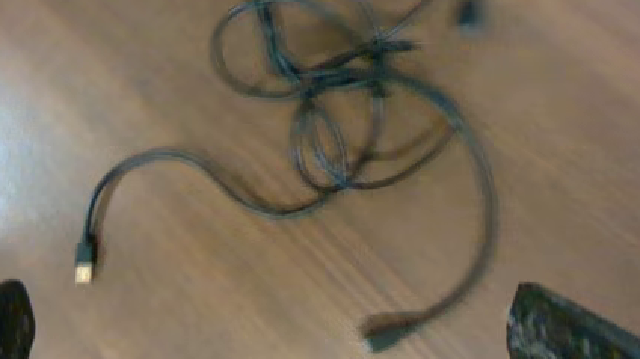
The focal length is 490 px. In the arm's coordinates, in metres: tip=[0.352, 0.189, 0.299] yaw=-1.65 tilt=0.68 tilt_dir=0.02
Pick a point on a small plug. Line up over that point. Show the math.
Small plug: pixel (86, 246)
Where the gripper would land: (302, 267)
Error right in the image: about -0.179 m
Error up in the image: about 0.014 m
Image right, in the arm's axes = (cos(yaw), sin(yaw)) = (cos(-1.65), sin(-1.65)) = (-0.079, -0.997)
Image up, in the arm's axes = (-sin(yaw), cos(yaw)) = (0.997, -0.079)
Move = error right * image right + error up * image up = -0.179 * (-0.079, -0.997) + 0.014 * (0.997, -0.079) = (0.028, 0.177) m
Goal = tip + move = (0.352, 0.189) + (0.028, 0.177) = (0.380, 0.366) m
Length of the move = sqrt(0.028^2 + 0.177^2) = 0.179 m
Lined up before the move (within 0.02 m)? 0.179 >= 0.02, so no
